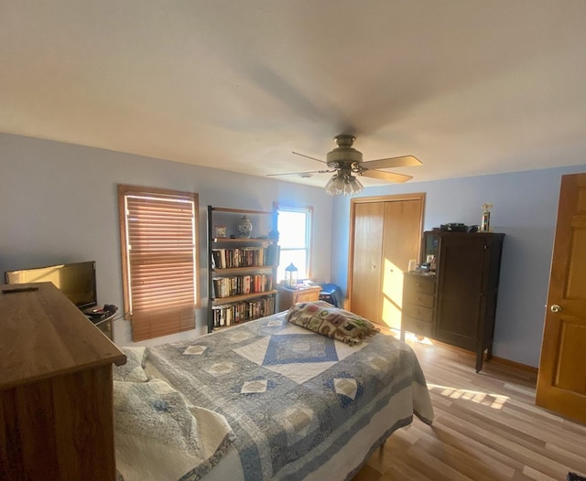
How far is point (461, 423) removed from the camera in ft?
7.30

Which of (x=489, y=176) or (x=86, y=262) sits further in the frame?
(x=489, y=176)

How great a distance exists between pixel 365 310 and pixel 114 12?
447cm

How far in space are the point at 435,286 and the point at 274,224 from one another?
7.16 ft

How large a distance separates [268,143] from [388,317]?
10.7 ft

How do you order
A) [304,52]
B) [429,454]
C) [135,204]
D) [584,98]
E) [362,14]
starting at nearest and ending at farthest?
1. [362,14]
2. [304,52]
3. [584,98]
4. [429,454]
5. [135,204]

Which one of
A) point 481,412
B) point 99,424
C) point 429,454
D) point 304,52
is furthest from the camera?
point 481,412

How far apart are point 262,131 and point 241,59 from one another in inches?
32.4

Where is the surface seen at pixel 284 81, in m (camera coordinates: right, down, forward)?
(-0.04, -0.78, 1.34)

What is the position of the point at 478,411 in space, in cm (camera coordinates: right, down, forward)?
(161, 149, 237)

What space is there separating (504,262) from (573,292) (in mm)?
969

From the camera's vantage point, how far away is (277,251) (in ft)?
12.4

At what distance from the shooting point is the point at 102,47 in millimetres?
1114

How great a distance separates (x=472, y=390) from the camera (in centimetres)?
267

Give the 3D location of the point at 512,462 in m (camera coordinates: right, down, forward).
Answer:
(1.50, 1.52, 1.87)

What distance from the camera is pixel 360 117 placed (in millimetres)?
1721

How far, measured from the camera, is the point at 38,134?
2.21m

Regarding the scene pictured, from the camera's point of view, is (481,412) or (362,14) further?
(481,412)

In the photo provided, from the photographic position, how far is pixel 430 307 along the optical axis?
3.27m

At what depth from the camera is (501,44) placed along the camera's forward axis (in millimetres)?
1039

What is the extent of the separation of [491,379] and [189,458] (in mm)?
3217

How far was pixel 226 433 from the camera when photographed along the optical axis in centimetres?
106

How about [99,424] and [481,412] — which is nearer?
[99,424]
